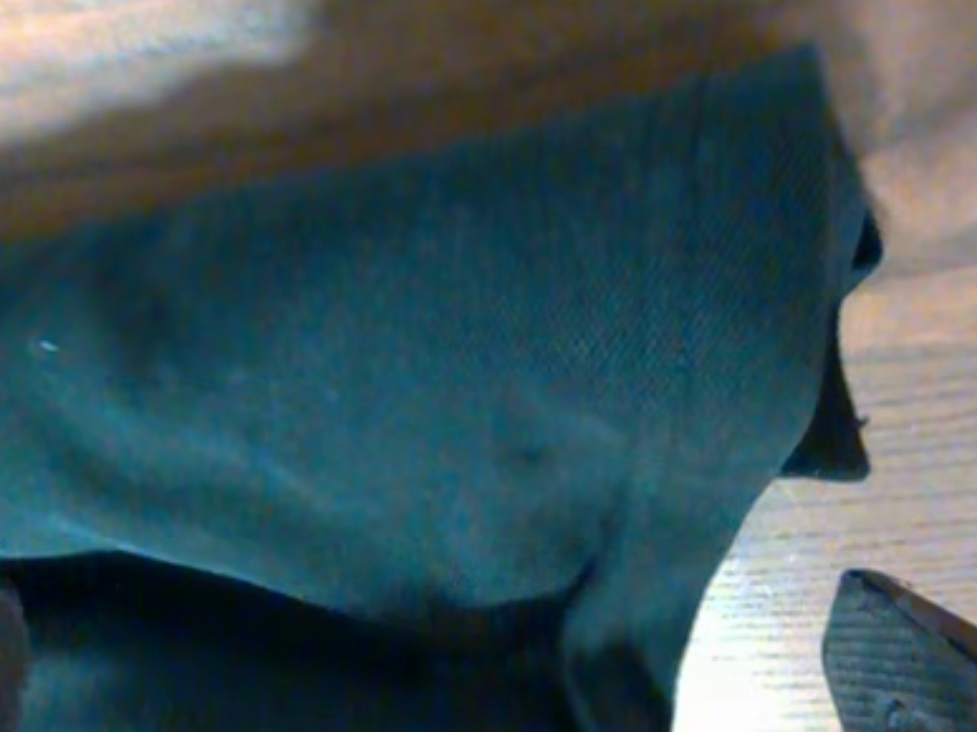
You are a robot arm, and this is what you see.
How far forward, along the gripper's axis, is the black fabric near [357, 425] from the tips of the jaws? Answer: 2.1 centimetres
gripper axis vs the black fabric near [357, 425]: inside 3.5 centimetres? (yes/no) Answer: yes
